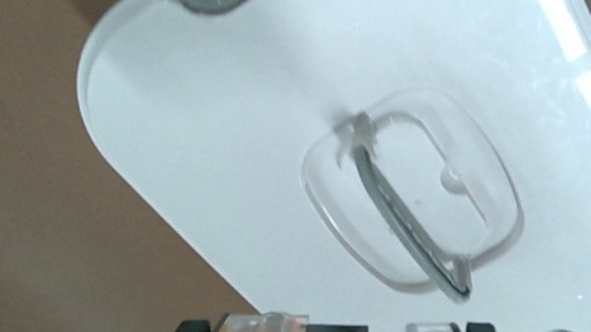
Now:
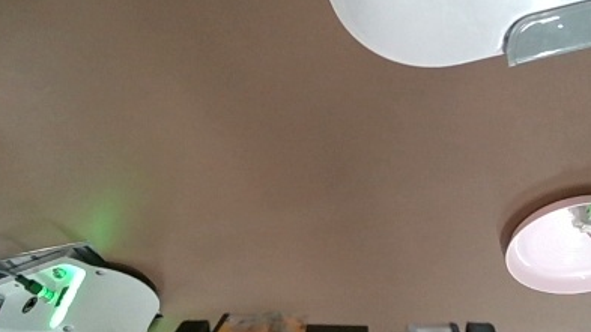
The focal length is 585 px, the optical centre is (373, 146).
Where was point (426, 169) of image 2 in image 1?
out of view
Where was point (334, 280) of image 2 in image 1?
out of view
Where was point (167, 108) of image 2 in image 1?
out of view
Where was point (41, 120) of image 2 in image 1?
out of view
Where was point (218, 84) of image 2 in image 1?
out of view
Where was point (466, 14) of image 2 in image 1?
out of view
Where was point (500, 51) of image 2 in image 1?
out of view
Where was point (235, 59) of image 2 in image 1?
out of view
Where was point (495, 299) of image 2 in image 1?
out of view
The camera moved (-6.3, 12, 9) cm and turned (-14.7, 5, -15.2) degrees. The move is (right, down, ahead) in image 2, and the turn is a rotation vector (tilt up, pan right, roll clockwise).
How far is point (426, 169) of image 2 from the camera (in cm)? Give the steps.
Same point in image 1: out of view, so can't triangulate
Estimated depth ≈ 62.3 cm
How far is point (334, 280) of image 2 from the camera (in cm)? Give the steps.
Same point in image 1: out of view, so can't triangulate
Estimated depth ≈ 77.2 cm
